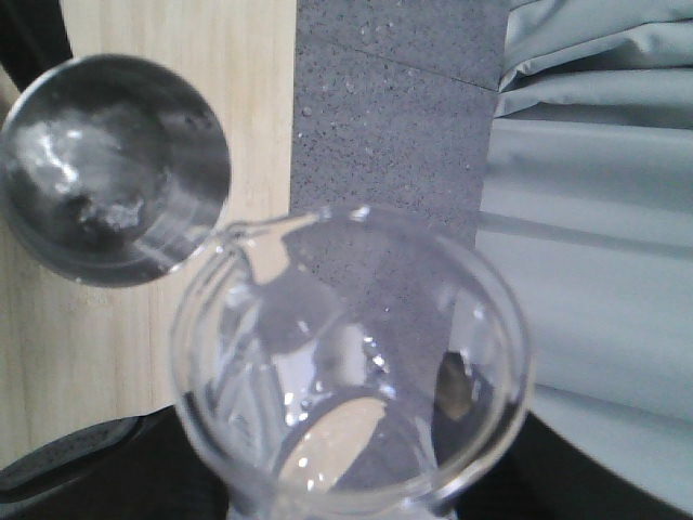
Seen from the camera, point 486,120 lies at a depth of 22.5 in.
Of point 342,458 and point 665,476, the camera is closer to point 342,458.
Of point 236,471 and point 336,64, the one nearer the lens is point 236,471.
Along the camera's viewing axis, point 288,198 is 13.0 in out.
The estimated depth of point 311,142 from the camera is 14.3 in.
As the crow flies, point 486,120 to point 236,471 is 21.6 in.
